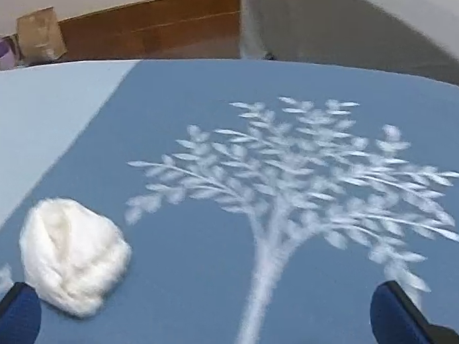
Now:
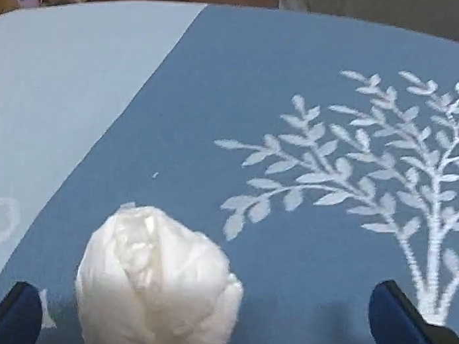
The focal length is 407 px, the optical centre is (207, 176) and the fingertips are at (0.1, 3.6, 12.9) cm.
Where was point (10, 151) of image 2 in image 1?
out of view
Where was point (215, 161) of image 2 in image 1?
[126, 175]
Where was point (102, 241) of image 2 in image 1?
[32, 223]
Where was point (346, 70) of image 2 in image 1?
[235, 102]
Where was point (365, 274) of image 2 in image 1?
[222, 241]
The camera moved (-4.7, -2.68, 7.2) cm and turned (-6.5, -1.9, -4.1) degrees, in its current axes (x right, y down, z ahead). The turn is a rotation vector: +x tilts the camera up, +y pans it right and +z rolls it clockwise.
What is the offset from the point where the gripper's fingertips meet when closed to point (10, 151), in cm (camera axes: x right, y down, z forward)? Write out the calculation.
Match in image 1: out of view, so can't triangulate
Depth: about 21.7 cm
Right of the camera: about -11.5 cm
Down from the camera: about -1.5 cm
Offset = (right, down, depth) - fingertips = (-11.5, -1.5, 21.7) - (0.1, 3.6, 12.9) = (-11.6, -5.1, 8.8) cm
Between the fingers? no
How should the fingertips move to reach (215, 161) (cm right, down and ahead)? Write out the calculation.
Match in image 1: (126, 175)
Lens distortion: small
Without the rotation = (126, 175) rotated by (6.5, 1.9, 4.1) degrees = (141, 123)
Shift in x = 141 - 215 = -74 px
Pixels from centre = 141 - 207 = -66 px
Depth = (focal length * move right - pixels from centre * move ahead) / shift = (407 * (-4.7) - (-66) * 7.2) / (-74) = (-1912.9 - (-475.2)) / (-74) = -1437.7 / (-74) = 19.4 cm
Right of the camera = (x - centre x) * depth / focal length = (215 - 207) * 19.4 / 407 = 0.4 cm
Down from the camera = (y - centre y) * depth / focal length = (161 - 176) * 19.4 / 407 = -0.7 cm
Offset = (right, down, depth) - fingertips = (0.4, -0.7, 19.4) - (0.1, 3.6, 12.9) = (0.3, -4.3, 6.5) cm
Between the fingers? no
